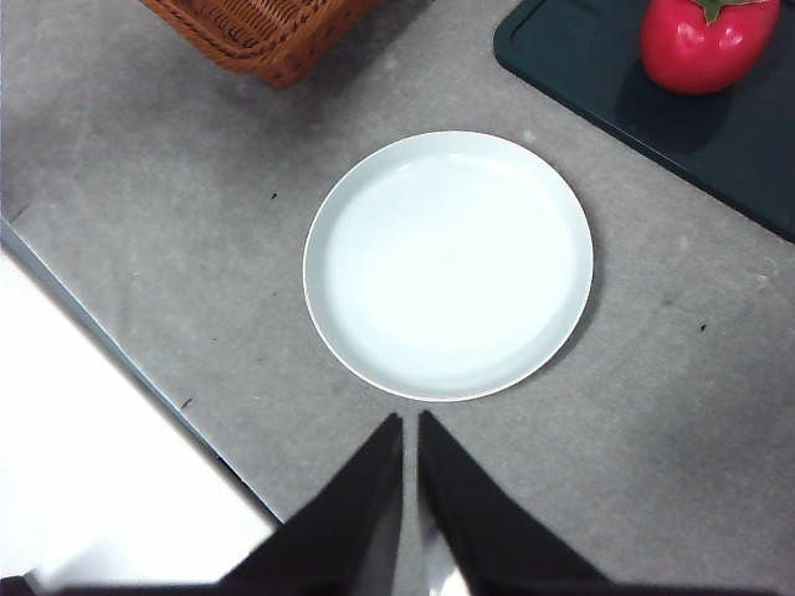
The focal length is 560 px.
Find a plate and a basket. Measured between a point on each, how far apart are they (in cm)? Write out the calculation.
Plate: pixel (449, 251), depth ~ 37.5 cm
Basket: pixel (275, 40), depth ~ 37.8 cm
Gap across the image ~ 18.4 cm
Depth gap = 37.8 - 37.5 = 0.3 cm
Total distance = sqrt(gap across the image**2 + depth gap**2) = sqrt(18.4**2 + 0.3**2) = 18.4 cm
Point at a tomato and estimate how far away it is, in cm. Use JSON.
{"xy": [699, 44], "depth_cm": 33.0}
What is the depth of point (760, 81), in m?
0.38
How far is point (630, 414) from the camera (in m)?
0.33
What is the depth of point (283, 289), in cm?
38.8
